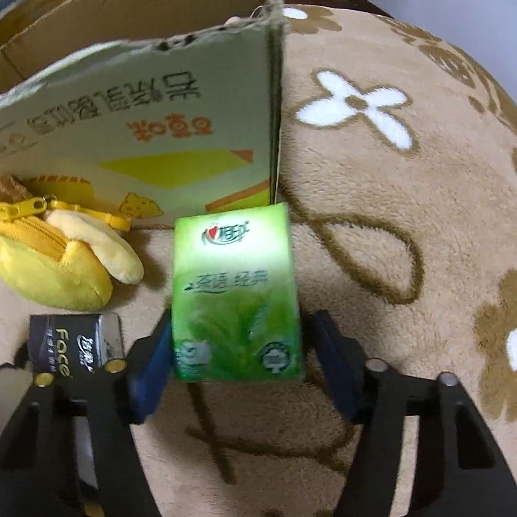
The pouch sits 8.1 centimetres from the camera.
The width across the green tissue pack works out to 5.1 centimetres.
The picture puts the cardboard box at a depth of 6.4 centimetres.
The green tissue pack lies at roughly 10.1 centimetres from the camera.
